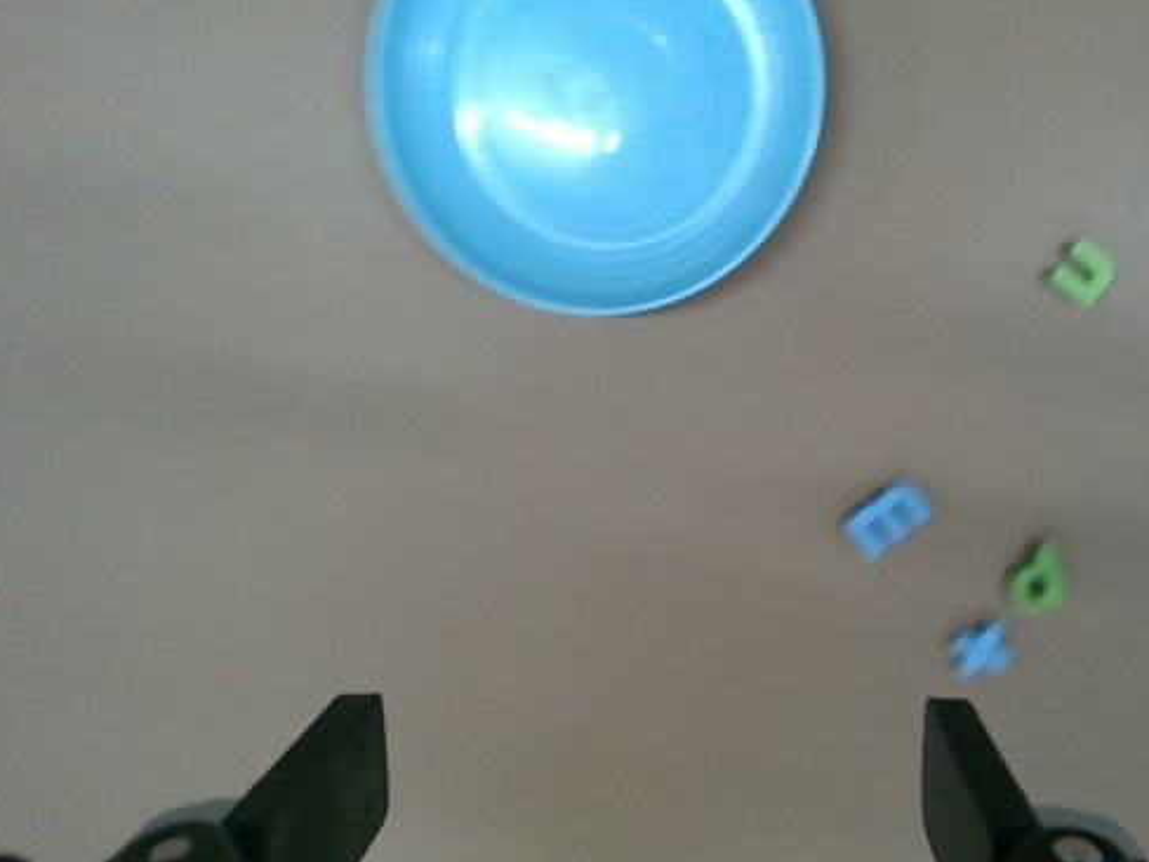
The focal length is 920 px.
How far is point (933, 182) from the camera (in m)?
0.425
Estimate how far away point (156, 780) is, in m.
0.499
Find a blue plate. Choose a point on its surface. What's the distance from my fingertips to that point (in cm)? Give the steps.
Where the fingertips would meet: at (654, 748), depth ≈ 16.4 cm
Blue plate: at (594, 76), depth ≈ 41.5 cm
Forward = object depth − fingertip depth = 41.5 − 16.4 = 25.1 cm
Right of the fingertips ≈ -4.3 cm
Down from the fingertips ≈ -21.1 cm
Distance = √(forward² + right² + down²) = √(25.1² + (-4.3)² + (-21.1)²) = 33.1 cm
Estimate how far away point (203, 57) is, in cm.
42.4
